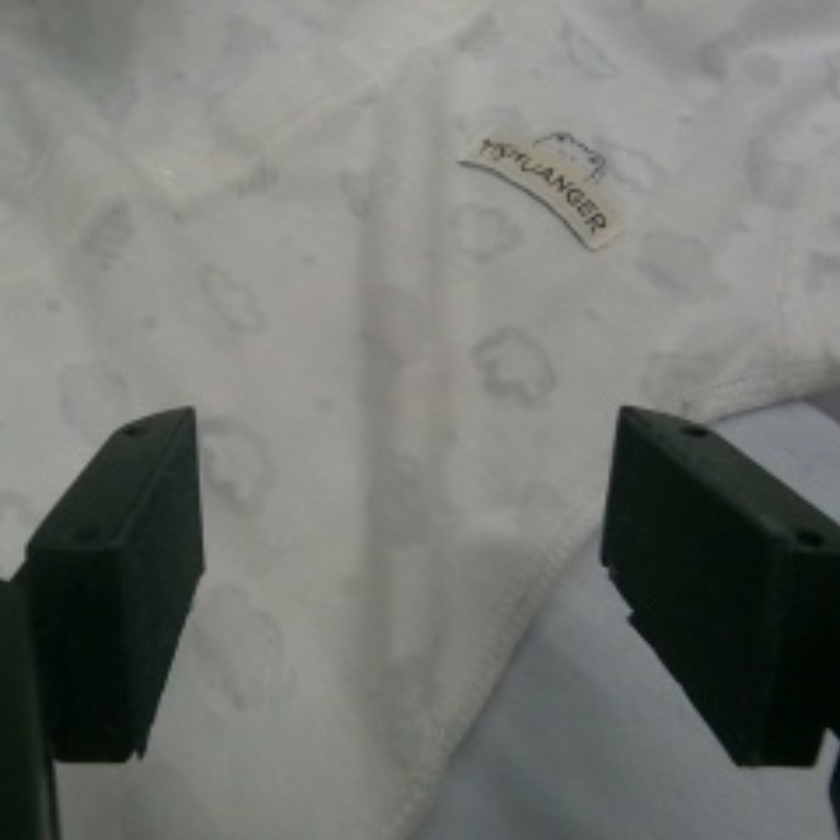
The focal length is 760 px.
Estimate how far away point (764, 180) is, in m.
0.172
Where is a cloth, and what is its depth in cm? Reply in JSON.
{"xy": [295, 225], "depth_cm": 17.1}
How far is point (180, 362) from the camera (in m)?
0.153
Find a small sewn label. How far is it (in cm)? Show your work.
Pixel: (544, 187)
Endpoints: (493, 134), (618, 217)
Apparent span = √((618 - 493)² + (217 - 134)²) = 150 px
Actual span ≈ 3.6 cm
Distance = focal length · actual span / apparent span = 760 · 3.6 / 150 = 18.2 cm
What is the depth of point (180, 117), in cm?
18.9
